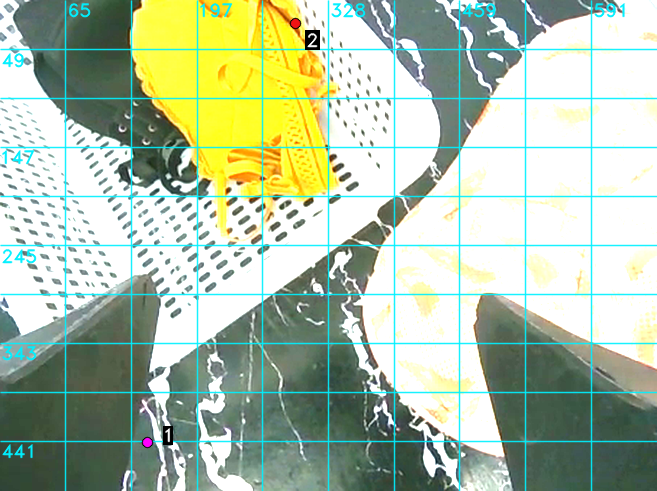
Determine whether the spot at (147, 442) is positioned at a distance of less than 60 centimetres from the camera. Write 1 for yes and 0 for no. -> 1
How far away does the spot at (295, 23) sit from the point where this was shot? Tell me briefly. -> I'd say 34.7 centimetres.
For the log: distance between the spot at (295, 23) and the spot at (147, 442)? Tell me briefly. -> About 29.9 centimetres apart.
